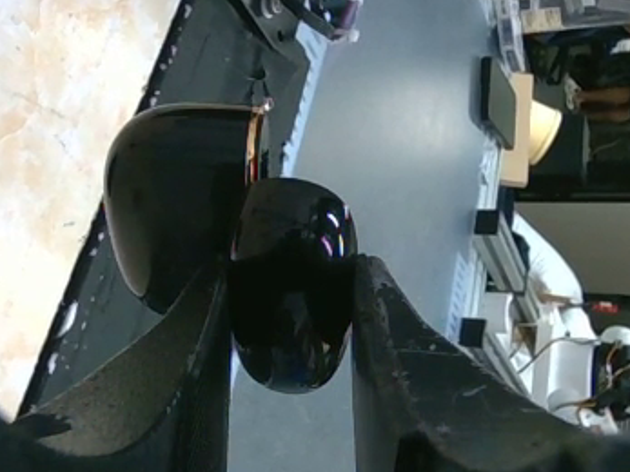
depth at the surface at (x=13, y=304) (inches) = 11.2
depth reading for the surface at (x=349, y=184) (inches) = 21.4
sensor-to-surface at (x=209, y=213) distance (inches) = 5.5
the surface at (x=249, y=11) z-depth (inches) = 16.1
